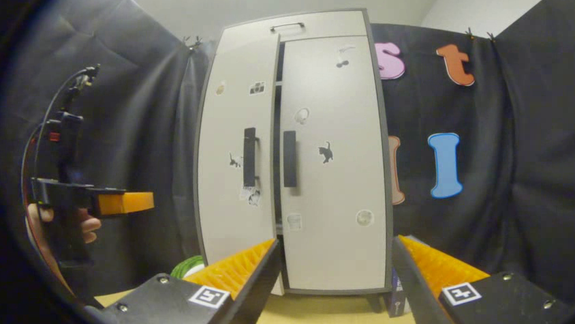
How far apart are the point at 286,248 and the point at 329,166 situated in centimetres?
25.3

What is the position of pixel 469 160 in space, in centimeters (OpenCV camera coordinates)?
(76.7, 0.6, 69.0)

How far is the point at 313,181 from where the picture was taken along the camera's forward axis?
1.631 feet

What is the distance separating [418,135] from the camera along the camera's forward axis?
75.4cm

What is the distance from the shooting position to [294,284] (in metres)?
0.484

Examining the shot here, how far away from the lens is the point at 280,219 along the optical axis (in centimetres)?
51.5

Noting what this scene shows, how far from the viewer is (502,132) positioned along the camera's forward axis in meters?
0.619

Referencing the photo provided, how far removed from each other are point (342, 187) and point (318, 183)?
0.184 ft

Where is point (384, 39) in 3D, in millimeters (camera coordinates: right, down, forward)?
(431, -662, 806)

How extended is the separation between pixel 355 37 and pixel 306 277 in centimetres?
76.5

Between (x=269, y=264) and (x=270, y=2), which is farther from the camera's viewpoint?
(x=270, y=2)

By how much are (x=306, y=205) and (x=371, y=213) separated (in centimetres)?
15.2

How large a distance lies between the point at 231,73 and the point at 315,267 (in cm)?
64.4

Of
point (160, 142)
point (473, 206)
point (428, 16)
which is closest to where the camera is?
point (473, 206)

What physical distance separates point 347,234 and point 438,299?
1.416 feet

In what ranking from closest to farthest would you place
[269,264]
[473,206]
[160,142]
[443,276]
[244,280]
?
[443,276]
[244,280]
[269,264]
[473,206]
[160,142]

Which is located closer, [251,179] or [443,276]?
[443,276]

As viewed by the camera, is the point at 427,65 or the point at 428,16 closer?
the point at 427,65

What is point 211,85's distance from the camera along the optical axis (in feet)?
2.017

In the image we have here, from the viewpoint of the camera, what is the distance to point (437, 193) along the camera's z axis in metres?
0.726

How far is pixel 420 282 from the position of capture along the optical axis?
0.075m

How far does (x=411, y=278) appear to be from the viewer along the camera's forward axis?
8.9 cm

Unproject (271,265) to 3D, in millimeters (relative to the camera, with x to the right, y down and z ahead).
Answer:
(-14, 77, 129)
